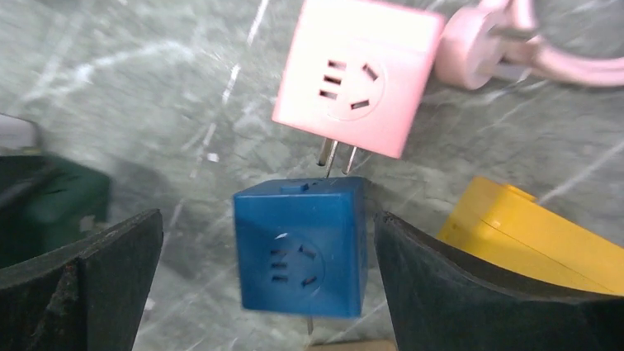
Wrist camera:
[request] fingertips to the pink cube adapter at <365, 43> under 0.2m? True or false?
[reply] true
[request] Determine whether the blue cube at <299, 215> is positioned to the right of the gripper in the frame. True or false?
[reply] true
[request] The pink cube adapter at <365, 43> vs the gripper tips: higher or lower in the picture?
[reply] higher
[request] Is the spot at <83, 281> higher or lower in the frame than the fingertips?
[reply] lower
